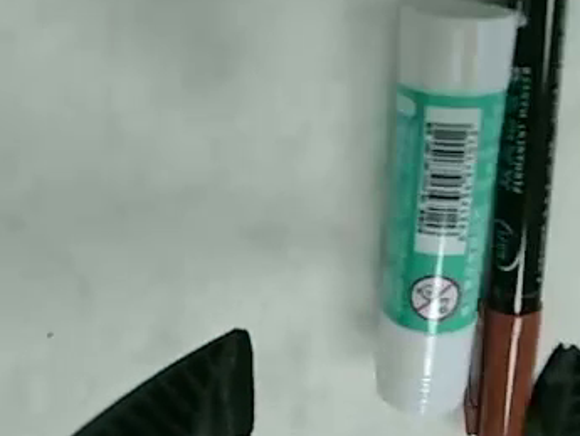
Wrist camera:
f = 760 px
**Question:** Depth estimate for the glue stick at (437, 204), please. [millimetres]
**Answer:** About 161 millimetres

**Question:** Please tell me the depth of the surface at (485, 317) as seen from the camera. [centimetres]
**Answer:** About 17.8 centimetres

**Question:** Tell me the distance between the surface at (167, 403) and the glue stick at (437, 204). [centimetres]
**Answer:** About 7.4 centimetres

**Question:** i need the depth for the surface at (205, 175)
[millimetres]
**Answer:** About 172 millimetres

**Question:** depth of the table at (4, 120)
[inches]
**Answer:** About 6.6 inches

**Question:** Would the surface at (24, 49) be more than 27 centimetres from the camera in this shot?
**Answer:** No

